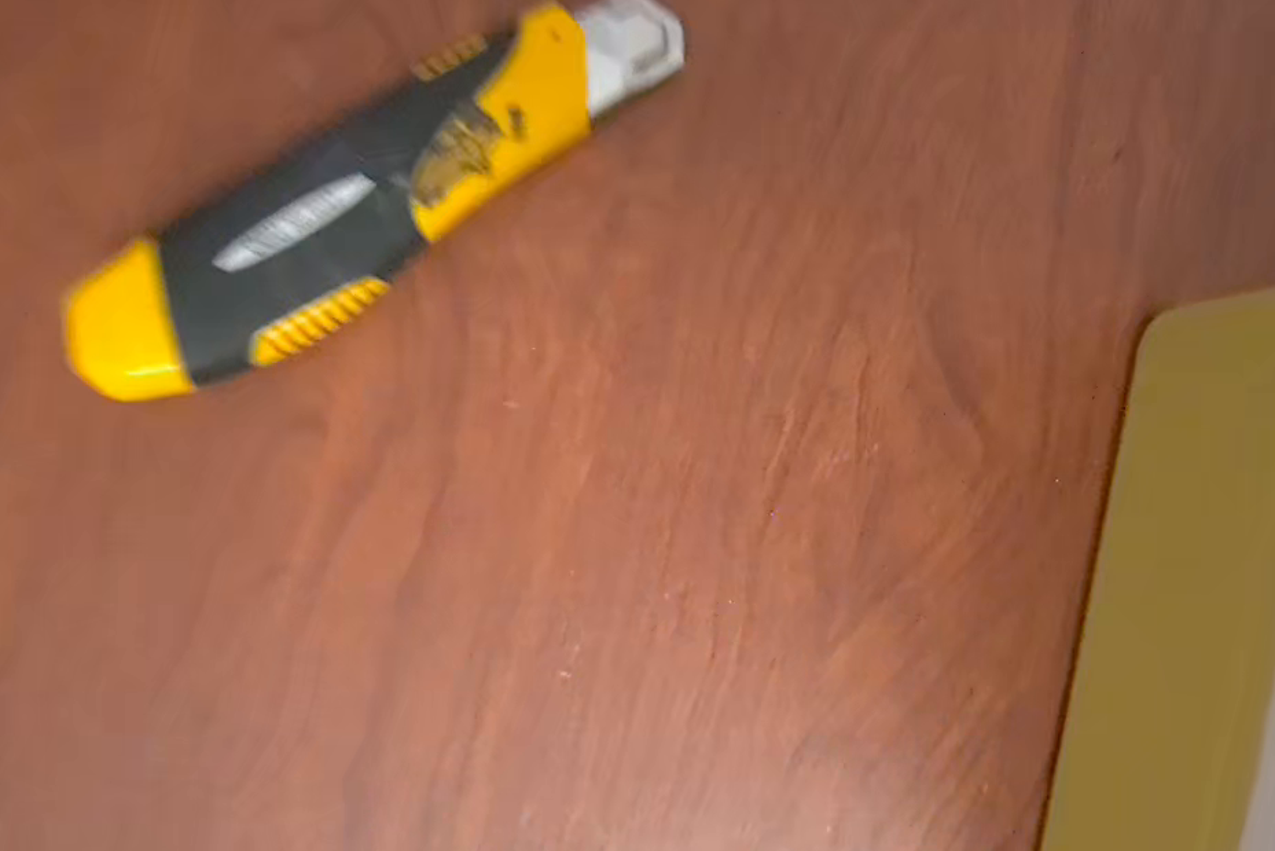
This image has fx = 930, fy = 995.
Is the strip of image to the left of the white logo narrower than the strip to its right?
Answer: Yes.
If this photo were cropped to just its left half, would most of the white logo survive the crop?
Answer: Yes.
